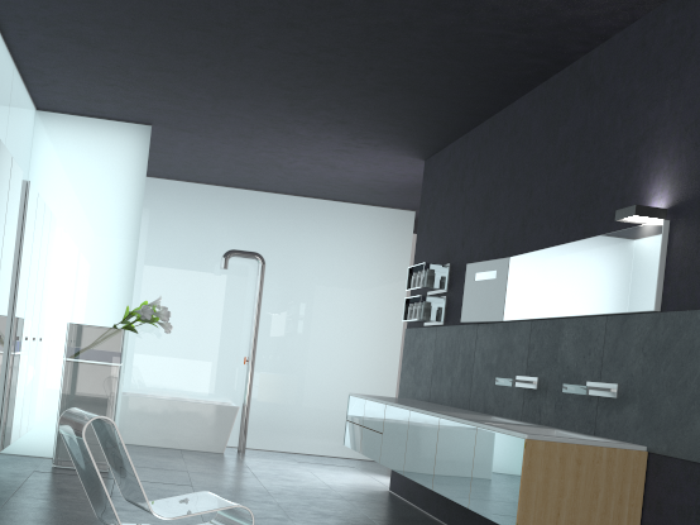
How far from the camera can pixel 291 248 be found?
1654cm

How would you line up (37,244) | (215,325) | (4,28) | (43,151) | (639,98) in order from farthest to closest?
(215,325), (43,151), (37,244), (4,28), (639,98)

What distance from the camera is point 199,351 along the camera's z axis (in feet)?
53.1

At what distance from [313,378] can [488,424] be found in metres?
9.44

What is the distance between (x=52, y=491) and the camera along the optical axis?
31.2 ft

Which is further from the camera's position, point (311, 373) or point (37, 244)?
point (311, 373)

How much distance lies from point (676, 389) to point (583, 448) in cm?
61

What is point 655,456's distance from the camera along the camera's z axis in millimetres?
6367

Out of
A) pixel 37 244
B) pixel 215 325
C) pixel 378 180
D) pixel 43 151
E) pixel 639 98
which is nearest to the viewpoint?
pixel 639 98

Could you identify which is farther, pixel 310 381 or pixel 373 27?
pixel 310 381

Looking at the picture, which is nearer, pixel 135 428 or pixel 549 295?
pixel 549 295

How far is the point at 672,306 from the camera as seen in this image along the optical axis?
6422 mm

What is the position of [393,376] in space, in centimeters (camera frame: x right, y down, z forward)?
(65, 170, 1668)

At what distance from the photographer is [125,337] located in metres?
12.3

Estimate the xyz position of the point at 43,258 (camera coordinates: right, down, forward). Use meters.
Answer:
(-2.97, -0.04, 10.76)

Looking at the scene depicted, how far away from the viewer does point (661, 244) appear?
659cm

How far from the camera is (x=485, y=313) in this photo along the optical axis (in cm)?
965

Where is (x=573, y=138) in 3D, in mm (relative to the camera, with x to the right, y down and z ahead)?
(1624, -896, 8367)

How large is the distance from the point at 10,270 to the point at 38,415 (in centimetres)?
406

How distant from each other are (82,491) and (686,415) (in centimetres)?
570

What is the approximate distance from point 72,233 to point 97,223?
11.7 inches

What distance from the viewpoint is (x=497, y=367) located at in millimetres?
9325

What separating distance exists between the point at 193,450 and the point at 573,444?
930cm
